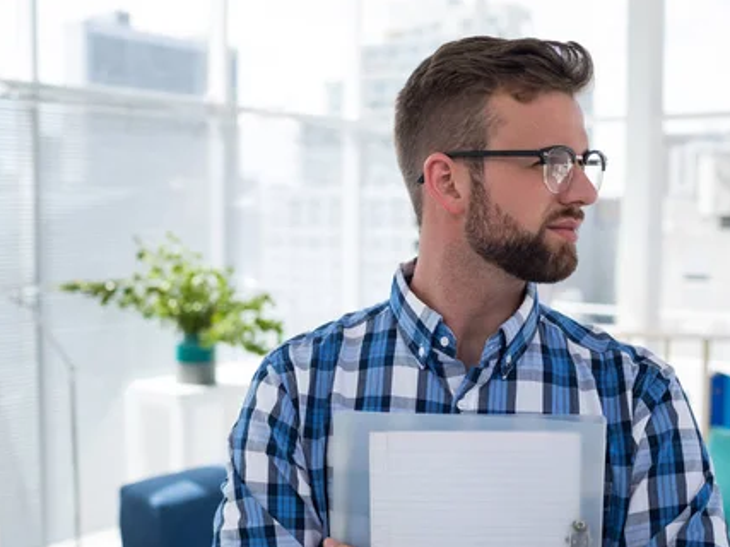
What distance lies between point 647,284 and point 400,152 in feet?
15.3

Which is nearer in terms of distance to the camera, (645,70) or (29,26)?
(29,26)

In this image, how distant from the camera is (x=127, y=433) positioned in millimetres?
4957

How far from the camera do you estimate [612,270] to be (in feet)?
20.1

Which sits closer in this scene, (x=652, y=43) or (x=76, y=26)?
(x=76, y=26)

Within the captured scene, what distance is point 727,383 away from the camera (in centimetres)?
502

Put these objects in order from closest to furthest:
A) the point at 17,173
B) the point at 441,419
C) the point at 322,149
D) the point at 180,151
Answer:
1. the point at 441,419
2. the point at 17,173
3. the point at 180,151
4. the point at 322,149

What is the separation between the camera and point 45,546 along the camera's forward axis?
4624 mm

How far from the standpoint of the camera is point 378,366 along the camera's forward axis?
1225mm

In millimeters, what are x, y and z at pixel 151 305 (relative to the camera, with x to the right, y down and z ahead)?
(-1070, 159, 4554)

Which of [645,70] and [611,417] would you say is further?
[645,70]

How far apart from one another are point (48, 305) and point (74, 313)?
170 millimetres

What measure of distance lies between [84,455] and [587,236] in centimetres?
351

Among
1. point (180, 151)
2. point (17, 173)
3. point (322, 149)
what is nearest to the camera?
point (17, 173)

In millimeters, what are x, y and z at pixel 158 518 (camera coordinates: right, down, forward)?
(-619, 734, 2716)

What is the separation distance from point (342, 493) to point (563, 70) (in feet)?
2.04

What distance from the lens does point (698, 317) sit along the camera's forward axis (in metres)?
5.73

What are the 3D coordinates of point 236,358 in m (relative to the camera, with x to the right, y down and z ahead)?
(-0.82, 0.54, 5.80)

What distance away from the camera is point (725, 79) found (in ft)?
18.0

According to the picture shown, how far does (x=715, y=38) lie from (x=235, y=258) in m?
3.28

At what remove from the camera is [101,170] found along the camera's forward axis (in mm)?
4846

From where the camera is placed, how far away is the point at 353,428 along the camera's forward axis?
112 centimetres

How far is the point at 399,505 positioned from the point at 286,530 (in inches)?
6.3
